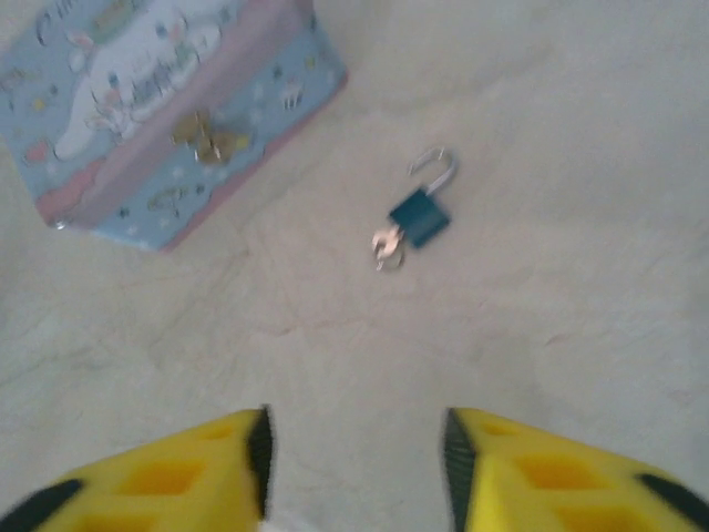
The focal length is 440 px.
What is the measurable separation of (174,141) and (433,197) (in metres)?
0.135

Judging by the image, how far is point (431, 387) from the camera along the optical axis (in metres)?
0.216

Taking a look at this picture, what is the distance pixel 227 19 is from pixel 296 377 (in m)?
0.182

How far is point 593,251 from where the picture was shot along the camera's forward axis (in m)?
0.204

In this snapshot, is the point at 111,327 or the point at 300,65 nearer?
the point at 300,65

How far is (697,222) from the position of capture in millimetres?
193

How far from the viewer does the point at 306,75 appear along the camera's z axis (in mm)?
236

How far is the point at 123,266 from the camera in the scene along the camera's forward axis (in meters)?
0.292

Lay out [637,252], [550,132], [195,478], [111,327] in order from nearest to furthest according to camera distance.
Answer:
[195,478] → [637,252] → [550,132] → [111,327]

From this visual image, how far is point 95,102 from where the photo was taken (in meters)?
0.220

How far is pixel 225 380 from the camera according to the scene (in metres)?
0.252

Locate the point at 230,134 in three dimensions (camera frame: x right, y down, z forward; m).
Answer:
(-0.064, -0.071, 0.233)

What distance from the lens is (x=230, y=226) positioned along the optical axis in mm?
271

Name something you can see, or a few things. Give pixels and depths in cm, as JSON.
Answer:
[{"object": "tin", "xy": [167, 123], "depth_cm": 20.2}, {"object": "small silvery key", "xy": [388, 247], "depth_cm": 23.6}, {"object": "desk", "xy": [576, 311], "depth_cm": 20.2}, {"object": "shackle", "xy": [434, 166], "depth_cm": 23.6}]

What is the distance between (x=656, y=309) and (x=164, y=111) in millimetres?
242

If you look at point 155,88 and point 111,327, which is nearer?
point 155,88

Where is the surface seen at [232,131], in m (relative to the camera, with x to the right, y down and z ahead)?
(-0.063, -0.073, 0.231)

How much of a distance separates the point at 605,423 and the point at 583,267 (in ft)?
0.231
